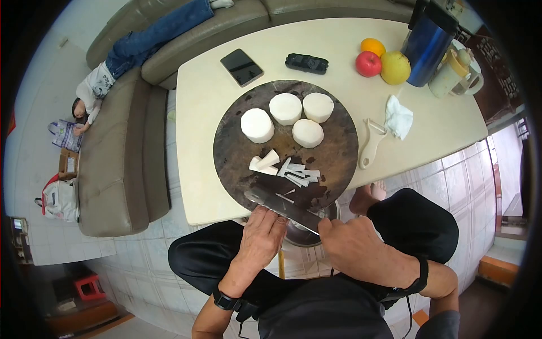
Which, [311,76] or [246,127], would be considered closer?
[246,127]

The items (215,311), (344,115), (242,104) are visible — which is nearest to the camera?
(215,311)

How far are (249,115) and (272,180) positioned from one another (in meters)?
0.136

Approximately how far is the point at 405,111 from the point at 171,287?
4.999 ft

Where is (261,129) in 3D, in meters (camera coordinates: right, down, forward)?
(-0.016, -0.093, 0.323)

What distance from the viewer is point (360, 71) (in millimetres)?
347

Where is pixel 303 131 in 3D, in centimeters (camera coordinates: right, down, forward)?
(6.1, -8.7, 30.7)

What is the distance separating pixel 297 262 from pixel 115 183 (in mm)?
951

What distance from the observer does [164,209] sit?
2.744 feet

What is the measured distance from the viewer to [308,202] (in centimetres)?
32.4

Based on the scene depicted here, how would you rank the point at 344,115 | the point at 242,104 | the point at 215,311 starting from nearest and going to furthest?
the point at 215,311
the point at 344,115
the point at 242,104

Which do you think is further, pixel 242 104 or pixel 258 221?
pixel 242 104

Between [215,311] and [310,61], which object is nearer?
[215,311]

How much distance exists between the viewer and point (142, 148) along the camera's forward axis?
0.784m

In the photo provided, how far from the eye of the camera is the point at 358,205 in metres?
0.557

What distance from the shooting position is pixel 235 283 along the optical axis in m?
0.276

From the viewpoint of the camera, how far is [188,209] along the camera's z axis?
1.368 feet

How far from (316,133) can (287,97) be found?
92 millimetres

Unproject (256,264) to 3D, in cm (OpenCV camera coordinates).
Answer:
(-2.4, 15.6, 28.7)

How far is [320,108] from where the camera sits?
0.299m

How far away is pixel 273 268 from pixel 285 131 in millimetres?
676

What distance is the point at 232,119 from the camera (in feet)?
1.228

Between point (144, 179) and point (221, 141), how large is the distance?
0.673 m
